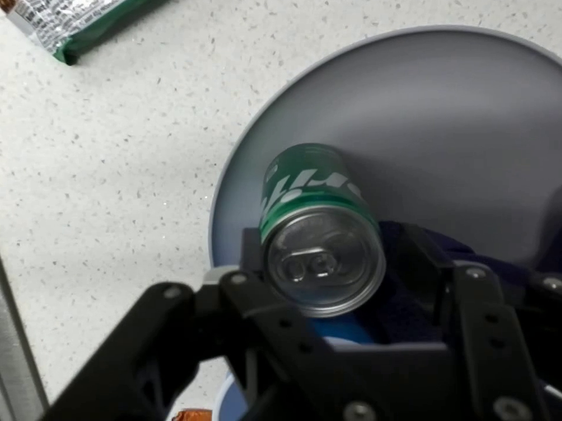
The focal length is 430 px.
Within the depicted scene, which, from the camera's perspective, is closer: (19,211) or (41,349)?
(19,211)

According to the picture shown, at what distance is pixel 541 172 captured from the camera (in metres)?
0.286

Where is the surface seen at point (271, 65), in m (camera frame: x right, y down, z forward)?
(-0.006, -0.086, 0.255)

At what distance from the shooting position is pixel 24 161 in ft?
0.885

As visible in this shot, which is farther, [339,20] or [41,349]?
[41,349]

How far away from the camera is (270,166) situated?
0.268 meters

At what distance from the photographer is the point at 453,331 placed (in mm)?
111

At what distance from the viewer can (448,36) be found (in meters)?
0.253

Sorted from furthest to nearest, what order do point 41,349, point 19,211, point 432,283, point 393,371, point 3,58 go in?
point 41,349 → point 19,211 → point 3,58 → point 432,283 → point 393,371

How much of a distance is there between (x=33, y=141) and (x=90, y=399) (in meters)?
0.236

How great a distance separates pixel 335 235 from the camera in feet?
0.606

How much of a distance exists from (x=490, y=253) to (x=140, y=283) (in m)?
0.248

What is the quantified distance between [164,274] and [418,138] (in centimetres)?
19.5

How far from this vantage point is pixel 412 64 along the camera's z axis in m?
0.258

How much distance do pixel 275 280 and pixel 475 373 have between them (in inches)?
4.50

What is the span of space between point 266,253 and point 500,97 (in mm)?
182

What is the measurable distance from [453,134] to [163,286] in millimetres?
221

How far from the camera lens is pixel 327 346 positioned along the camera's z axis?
9.1cm

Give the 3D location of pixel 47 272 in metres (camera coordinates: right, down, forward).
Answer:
(-0.170, 0.045, 0.301)

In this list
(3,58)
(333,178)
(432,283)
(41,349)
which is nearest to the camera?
(432,283)

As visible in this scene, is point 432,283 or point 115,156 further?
point 115,156

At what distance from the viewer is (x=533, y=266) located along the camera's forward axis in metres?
0.312

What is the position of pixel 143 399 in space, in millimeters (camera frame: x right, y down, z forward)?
(-27, 37, 83)
